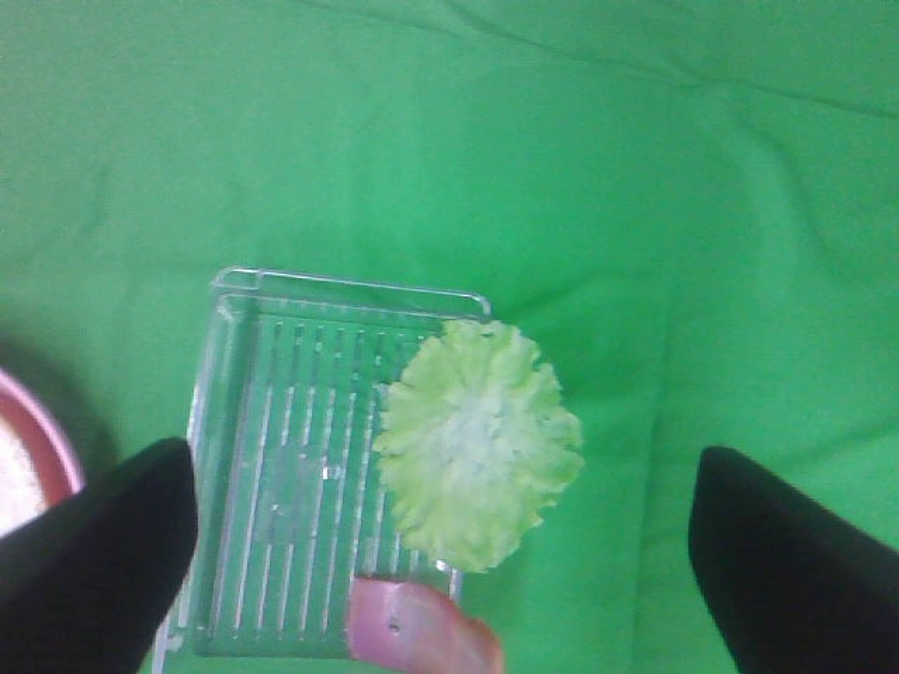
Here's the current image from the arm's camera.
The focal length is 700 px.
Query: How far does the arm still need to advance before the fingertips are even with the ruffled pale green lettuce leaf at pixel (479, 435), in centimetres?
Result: About 18.8 centimetres.
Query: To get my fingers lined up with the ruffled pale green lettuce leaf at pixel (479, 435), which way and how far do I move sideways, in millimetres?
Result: Should be 18 millimetres to the right.
